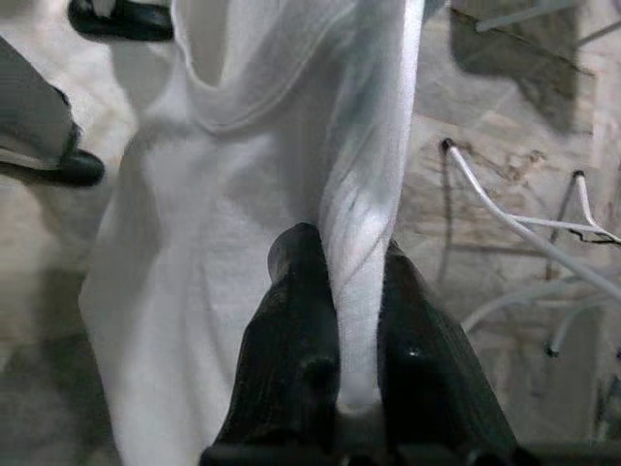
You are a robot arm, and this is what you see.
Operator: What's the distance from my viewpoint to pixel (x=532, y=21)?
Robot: Around 112.1 cm.
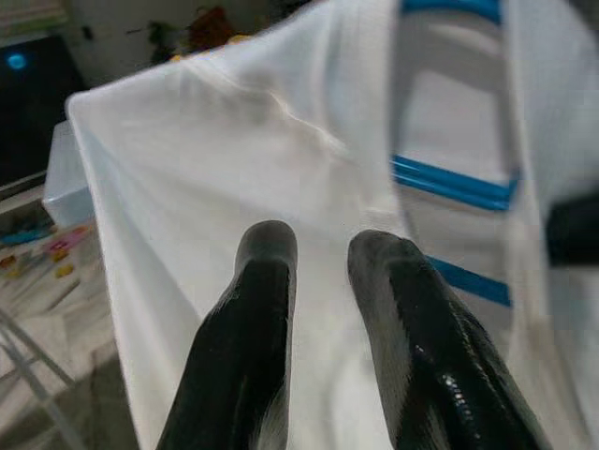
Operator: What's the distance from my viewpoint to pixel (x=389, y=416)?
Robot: Around 6.7 cm.
